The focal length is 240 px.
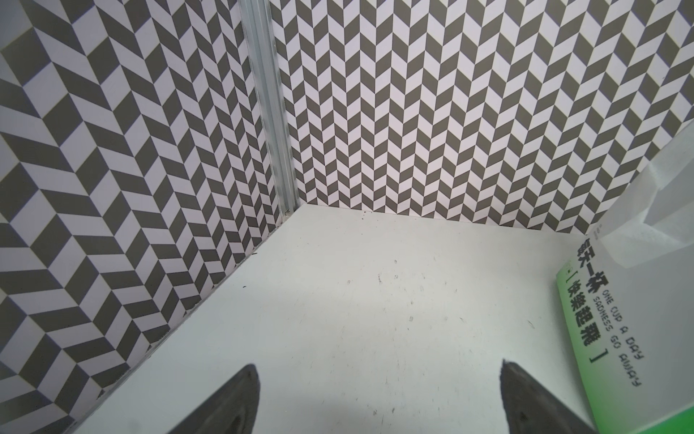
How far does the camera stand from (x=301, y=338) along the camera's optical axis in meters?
0.258

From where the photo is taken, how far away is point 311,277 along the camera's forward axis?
336mm

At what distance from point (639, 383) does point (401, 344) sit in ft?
0.588

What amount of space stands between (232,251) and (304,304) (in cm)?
20.5

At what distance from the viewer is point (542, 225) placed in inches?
18.70

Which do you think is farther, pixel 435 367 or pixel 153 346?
pixel 153 346

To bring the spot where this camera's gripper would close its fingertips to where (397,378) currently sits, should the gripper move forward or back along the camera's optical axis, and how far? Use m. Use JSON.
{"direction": "forward", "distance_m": 0.130}

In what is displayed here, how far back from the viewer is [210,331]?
270 mm

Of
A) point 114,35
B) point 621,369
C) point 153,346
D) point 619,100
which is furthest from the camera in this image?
point 619,100

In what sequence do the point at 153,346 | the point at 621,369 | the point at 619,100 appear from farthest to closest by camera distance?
the point at 619,100
the point at 153,346
the point at 621,369

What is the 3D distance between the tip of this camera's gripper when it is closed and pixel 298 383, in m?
0.160

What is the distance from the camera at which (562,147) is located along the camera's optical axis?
1.318 ft

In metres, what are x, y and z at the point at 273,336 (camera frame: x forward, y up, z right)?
(0.261, -0.103, -0.102)

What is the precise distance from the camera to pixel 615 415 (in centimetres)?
18.4

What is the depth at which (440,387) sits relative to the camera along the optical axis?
0.218 m

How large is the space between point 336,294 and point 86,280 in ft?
0.806

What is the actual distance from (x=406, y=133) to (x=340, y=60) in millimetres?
157

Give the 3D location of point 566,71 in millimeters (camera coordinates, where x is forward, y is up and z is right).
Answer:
(352, 221, 284)

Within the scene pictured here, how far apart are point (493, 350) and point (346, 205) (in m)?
0.376

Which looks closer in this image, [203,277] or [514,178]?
[203,277]

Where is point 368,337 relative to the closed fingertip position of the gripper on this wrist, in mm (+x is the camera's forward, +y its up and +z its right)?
(166, -54, 0)

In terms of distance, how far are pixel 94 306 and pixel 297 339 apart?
0.203m

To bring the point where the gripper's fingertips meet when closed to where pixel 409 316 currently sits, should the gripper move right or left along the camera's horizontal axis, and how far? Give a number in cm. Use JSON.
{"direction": "right", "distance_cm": 4.8}

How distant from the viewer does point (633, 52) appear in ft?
1.069

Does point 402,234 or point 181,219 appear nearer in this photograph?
point 181,219

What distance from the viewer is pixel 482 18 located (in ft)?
1.118

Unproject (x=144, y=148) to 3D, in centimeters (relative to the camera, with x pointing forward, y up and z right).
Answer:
(26.7, 8.8, -24.7)
